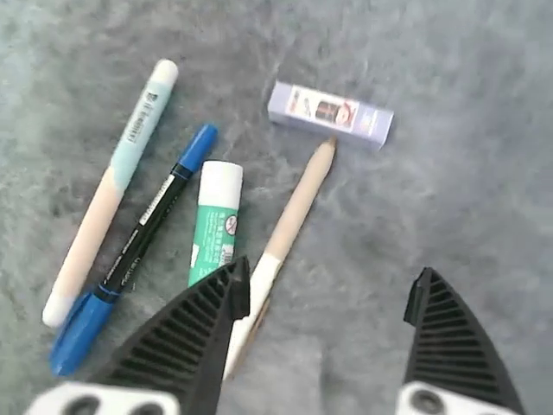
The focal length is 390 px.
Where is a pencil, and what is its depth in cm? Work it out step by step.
Location: (294, 208)
Edges: (263, 251), (283, 260)
Apparent size = √((283 − 263)² + (260 − 251)²) = 22 px
Physical size ≈ 1.1 cm
Depth = focal length × physical size ÷ apparent size = 390 × 1.1 ÷ 22 = 19.5 cm
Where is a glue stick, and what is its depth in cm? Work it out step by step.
Location: (217, 220)
Edges: (195, 222), (235, 227)
Apparent size = √((235 − 195)² + (227 − 222)²) = 40 px
Physical size ≈ 1.9 cm
Depth = focal length × physical size ÷ apparent size = 390 × 1.9 ÷ 40 = 18.5 cm
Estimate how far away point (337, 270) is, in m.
0.192
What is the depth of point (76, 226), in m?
0.202
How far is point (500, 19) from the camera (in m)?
0.219
